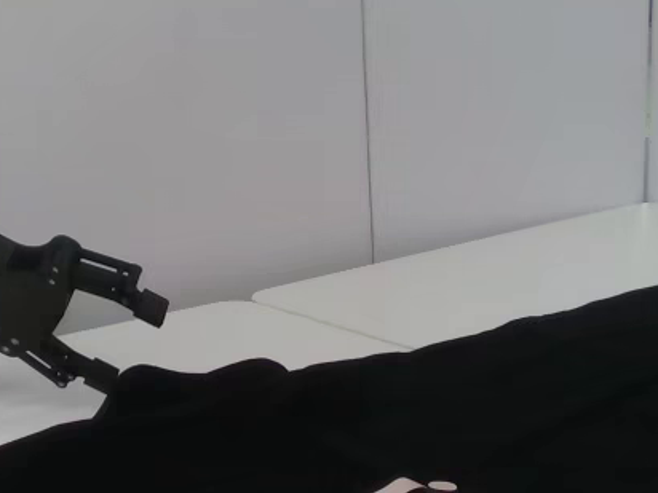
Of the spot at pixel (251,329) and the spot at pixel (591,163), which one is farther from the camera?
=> The spot at pixel (591,163) is deeper.
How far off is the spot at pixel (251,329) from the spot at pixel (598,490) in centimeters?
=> Roughly 37.8 cm in a straight line.
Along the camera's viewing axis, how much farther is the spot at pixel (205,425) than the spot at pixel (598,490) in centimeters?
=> It's 9.0 cm farther away.
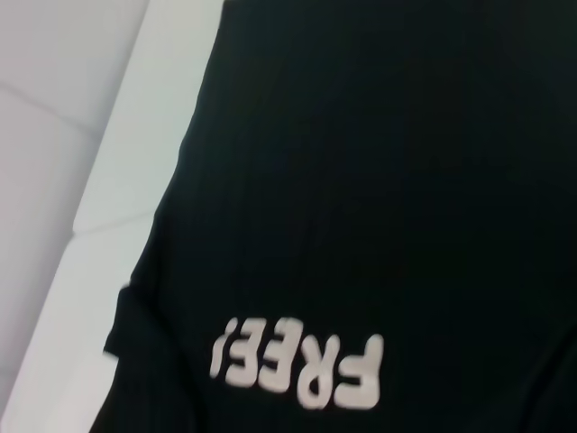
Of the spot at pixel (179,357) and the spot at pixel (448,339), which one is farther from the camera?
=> The spot at pixel (179,357) is deeper.
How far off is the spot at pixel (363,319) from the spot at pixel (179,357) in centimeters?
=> Roughly 20.3 cm in a straight line.
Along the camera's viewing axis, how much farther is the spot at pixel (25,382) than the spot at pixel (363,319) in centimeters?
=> It's 34.5 cm farther away.
